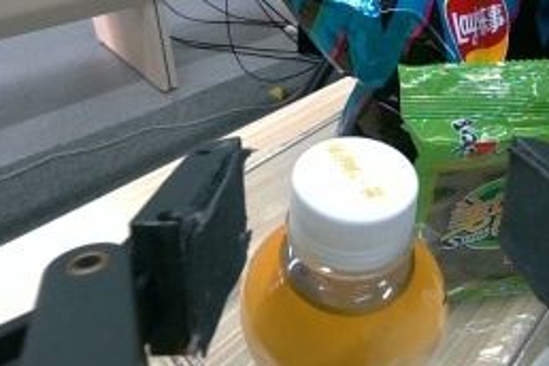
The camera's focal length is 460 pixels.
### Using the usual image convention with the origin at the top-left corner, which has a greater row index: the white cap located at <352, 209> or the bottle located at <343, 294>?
The bottle.

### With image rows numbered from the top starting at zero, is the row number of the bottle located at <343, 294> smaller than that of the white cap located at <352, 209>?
No.

